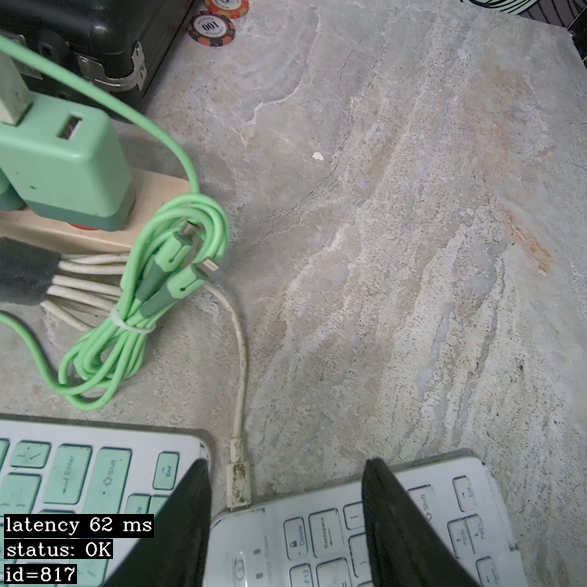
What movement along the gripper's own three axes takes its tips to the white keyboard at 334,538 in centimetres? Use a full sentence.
In the end effector's own frame, reaching the white keyboard at 334,538 takes a move of 2.3 cm to the right, 7.8 cm down and 2.7 cm forward.
